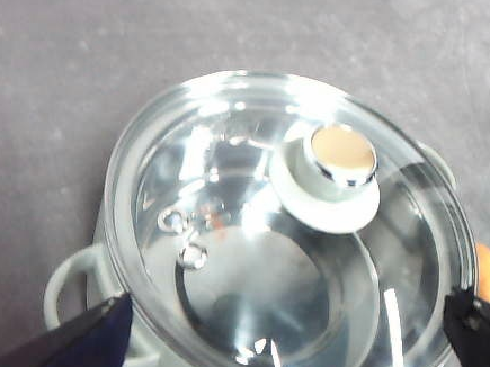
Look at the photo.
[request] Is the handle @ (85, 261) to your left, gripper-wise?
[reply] Yes
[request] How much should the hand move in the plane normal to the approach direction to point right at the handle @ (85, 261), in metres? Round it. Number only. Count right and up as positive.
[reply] -0.11, -0.06
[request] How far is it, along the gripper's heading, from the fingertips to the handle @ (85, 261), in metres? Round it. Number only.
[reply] 0.13
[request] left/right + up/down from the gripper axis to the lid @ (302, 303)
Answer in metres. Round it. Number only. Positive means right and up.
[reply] 0.01, -0.14
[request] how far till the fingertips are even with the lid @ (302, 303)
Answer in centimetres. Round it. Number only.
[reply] 23
